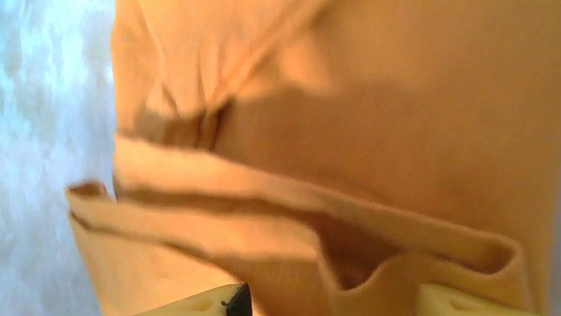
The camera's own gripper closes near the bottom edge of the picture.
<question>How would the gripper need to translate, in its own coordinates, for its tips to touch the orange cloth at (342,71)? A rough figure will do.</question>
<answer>right: 3 millimeters / up: 43 millimeters / forward: 43 millimeters</answer>
